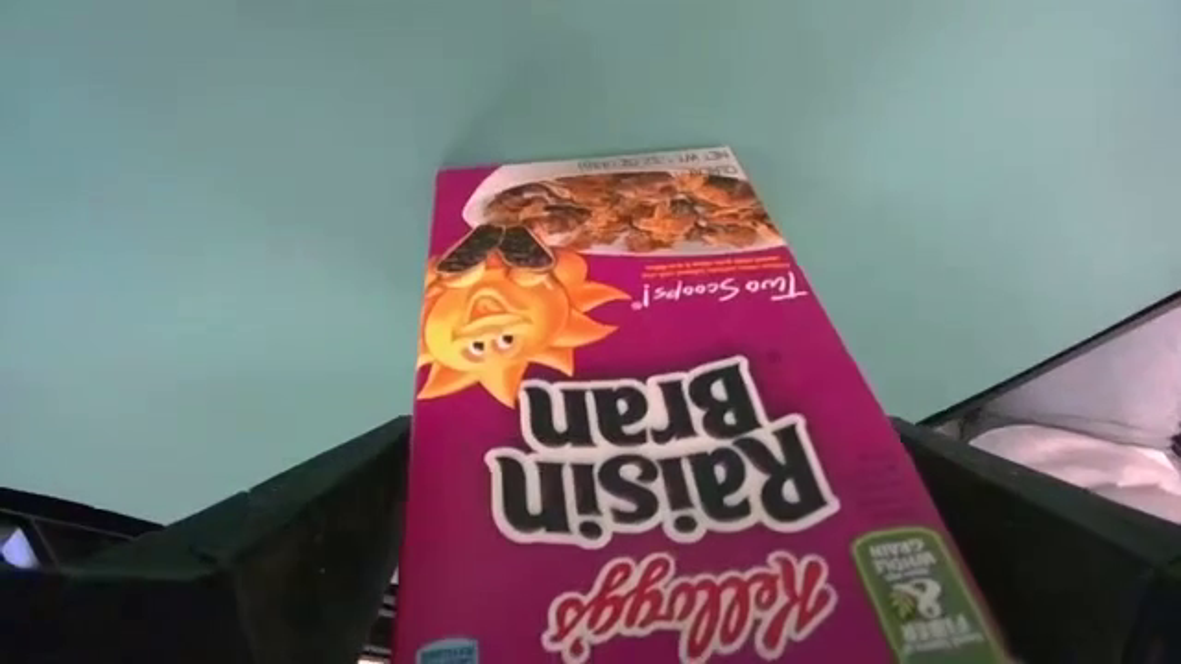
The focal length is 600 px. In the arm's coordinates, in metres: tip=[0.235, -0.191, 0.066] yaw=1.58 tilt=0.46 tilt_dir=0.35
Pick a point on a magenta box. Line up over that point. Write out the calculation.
Magenta box: pixel (667, 460)
Going straight down, the gripper lands at: (591, 230)
Offset right in the picture ≈ -0.003 m
Offset up in the picture ≈ 0.023 m (as if seen from straight overhead; perspective puts the point's pixel below the landing spot)
Picture right, in the arm's axes = (cos(yaw), sin(yaw)) = (cos(1.58), sin(1.58)) = (-0.009, 1.000)
Picture up, in the arm's axes = (-sin(yaw), cos(yaw)) = (-1.000, -0.009)
Move = offset right · picture right + offset up · picture up = -0.003 · (-0.009, 1.000) + 0.023 · (-1.000, -0.009) = (-0.023, -0.003) m
Goal = tip + move = (0.235, -0.191) + (-0.023, -0.003) = (0.212, -0.194) m
Length of the move = √((-0.023)² + (-0.003)²) = 0.023 m
Lined up before moving (within 0.02 m)? 0.023 ≥ 0.02, so no
